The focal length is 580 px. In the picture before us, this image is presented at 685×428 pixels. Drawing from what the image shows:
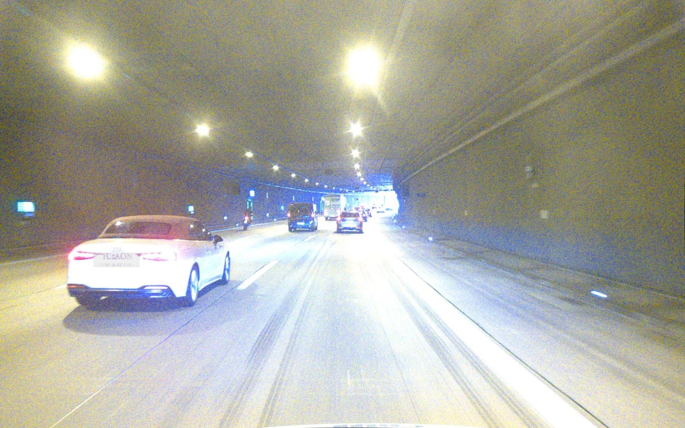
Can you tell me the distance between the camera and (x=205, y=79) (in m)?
16.3

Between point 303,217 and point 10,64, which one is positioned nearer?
point 10,64

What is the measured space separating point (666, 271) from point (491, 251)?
10.1m

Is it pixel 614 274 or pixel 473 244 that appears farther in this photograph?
pixel 473 244

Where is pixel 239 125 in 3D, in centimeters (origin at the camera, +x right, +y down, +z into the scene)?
(-468, -350, 2496)

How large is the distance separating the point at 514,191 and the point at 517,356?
487 inches

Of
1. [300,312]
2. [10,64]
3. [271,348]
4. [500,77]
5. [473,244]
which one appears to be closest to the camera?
[271,348]

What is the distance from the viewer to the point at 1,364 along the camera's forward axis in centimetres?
562

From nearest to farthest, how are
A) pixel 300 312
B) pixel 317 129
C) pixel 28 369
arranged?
pixel 28 369
pixel 300 312
pixel 317 129

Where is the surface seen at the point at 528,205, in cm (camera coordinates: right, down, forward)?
(518, -14, 1655)

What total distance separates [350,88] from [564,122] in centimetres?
681

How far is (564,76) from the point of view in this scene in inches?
538

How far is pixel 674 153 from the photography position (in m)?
9.33

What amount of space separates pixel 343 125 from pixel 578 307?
57.3 feet

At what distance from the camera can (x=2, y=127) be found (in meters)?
18.3

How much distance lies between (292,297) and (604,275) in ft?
21.4

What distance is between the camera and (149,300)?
7.60 m

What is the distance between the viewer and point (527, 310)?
898cm

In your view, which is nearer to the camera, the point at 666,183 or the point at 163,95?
the point at 666,183

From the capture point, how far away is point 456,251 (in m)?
21.9

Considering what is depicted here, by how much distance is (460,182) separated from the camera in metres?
26.4

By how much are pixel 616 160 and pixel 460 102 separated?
10.1m

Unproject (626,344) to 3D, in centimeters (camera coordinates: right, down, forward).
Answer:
(328, 150, 679)
